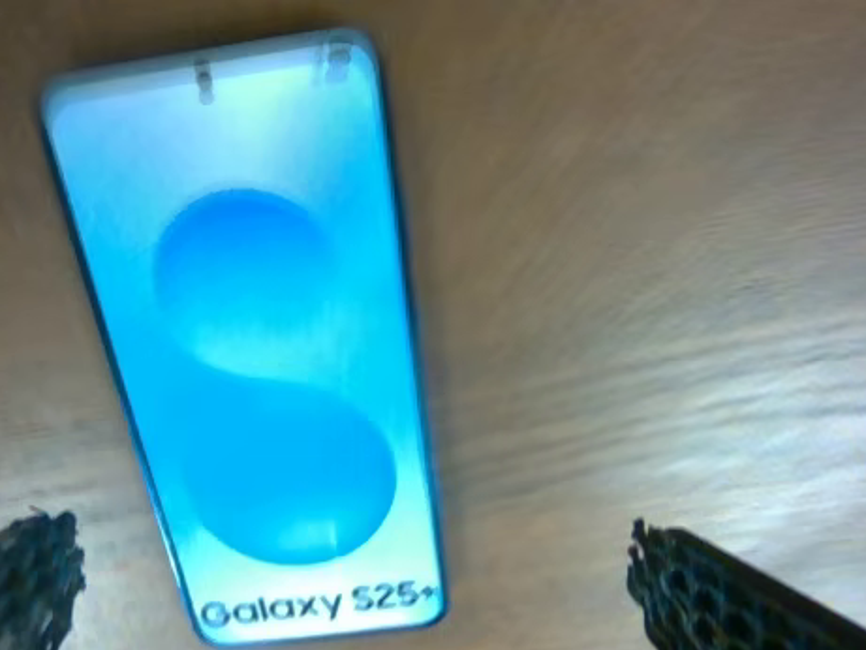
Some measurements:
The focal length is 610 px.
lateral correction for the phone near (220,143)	left
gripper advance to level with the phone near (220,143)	7 cm
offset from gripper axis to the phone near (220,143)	left by 3 cm and up by 5 cm
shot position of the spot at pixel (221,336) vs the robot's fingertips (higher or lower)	higher
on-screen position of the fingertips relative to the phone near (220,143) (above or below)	below
